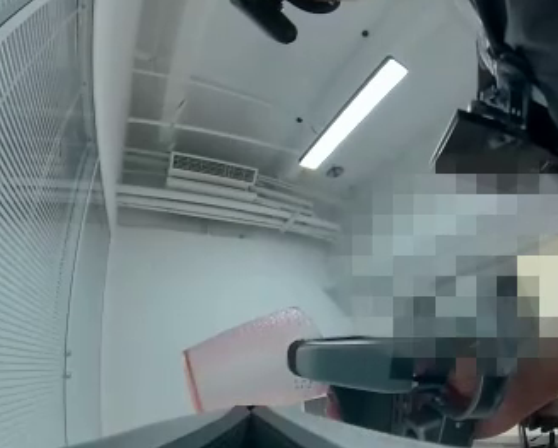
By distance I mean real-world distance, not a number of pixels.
pixel (x=347, y=212)–pixel (x=157, y=189) distance	8.7 ft.
pixel (x=143, y=189) z-depth	7.6 ft.
depth reading for pixel (x=262, y=230)	11.1 ft.
estimated depth of pixel (x=157, y=189)	7.8 ft.
